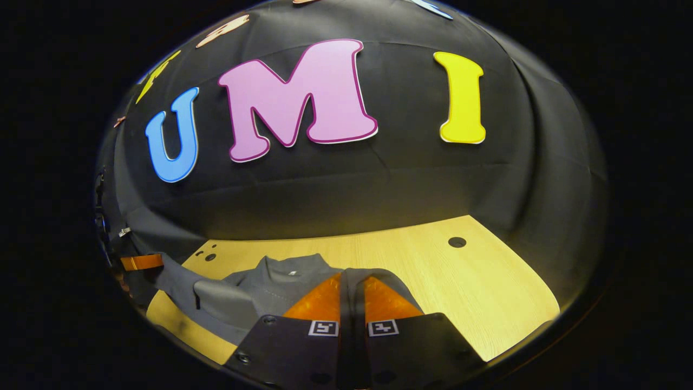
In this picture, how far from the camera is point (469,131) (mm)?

334 millimetres

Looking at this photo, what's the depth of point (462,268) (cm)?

29.8 centimetres

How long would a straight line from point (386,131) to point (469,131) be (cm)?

23.3 centimetres

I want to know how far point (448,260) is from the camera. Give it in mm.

338 millimetres

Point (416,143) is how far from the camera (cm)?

35.9 centimetres

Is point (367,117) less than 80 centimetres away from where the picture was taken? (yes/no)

Yes

